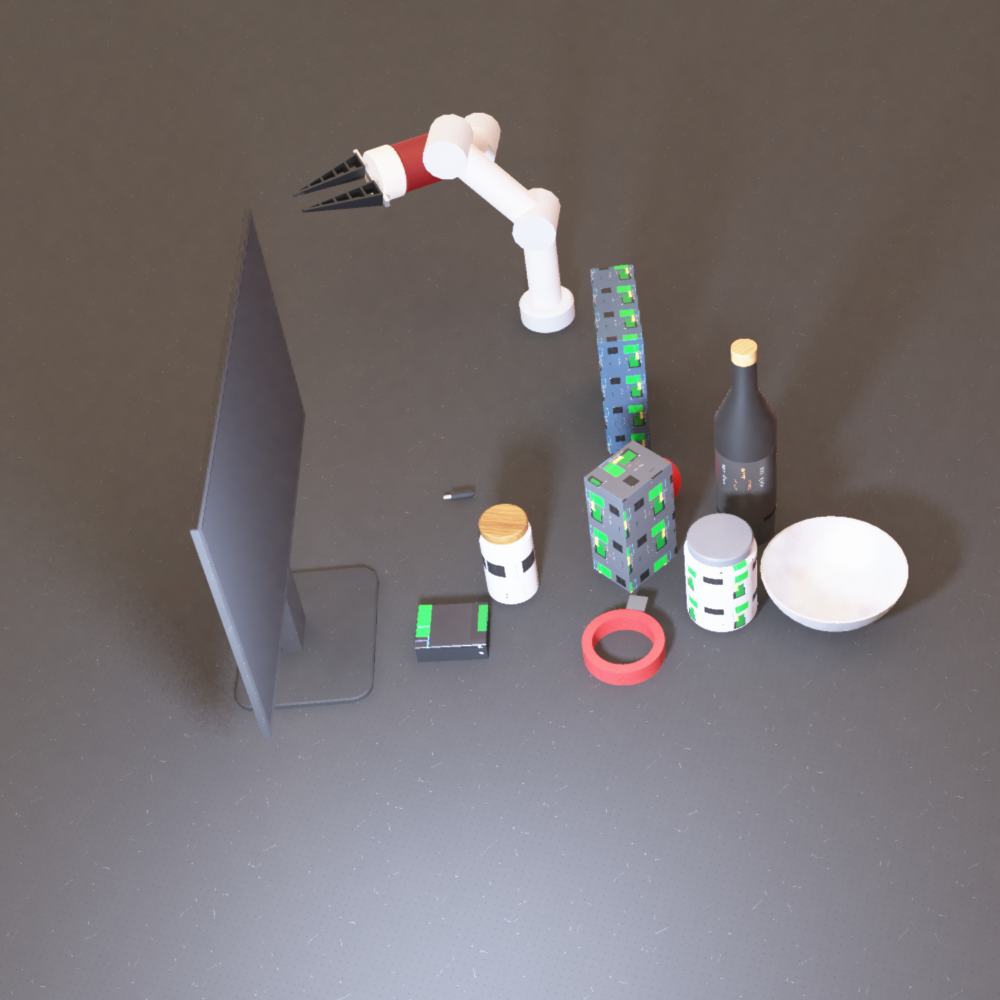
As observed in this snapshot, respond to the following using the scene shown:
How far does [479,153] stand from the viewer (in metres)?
2.293

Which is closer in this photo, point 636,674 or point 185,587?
point 636,674

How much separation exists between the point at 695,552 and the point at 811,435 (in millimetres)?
390

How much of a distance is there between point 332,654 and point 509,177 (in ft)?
2.418

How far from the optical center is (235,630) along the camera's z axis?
1.671 m

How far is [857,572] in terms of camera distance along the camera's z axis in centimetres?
204.0

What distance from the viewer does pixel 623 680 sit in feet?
6.435

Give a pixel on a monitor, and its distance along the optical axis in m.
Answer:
(262, 522), 1.842 m

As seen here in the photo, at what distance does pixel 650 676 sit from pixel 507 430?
493mm

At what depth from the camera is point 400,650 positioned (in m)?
2.047

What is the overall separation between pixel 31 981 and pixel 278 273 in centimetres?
125.0

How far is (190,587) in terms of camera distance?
2167mm

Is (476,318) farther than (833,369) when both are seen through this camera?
Yes

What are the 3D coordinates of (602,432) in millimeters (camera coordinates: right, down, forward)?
(143, -94, 2289)

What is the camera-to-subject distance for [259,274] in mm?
1951

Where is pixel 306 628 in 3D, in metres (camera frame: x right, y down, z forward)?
(-0.245, 0.163, 2.078)

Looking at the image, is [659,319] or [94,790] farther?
[659,319]

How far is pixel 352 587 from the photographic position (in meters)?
2.120
